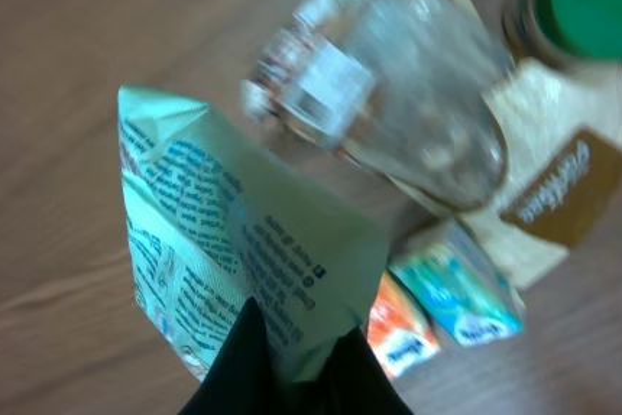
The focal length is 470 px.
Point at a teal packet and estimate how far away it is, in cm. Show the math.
Position in the image: (457, 285)
Edge pixels: (431, 316), (491, 263)
Span in the image = √((491 − 431)² + (316 − 263)²) = 80 px
Actual span ≈ 5.1 cm
Depth = focal length × actual span ÷ span in the image = 470 × 5.1 ÷ 80 = 30.0 cm
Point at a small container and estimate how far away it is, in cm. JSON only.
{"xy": [612, 3], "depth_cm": 20.5}
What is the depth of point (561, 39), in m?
0.216
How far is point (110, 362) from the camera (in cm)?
36.4
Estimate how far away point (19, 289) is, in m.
0.363
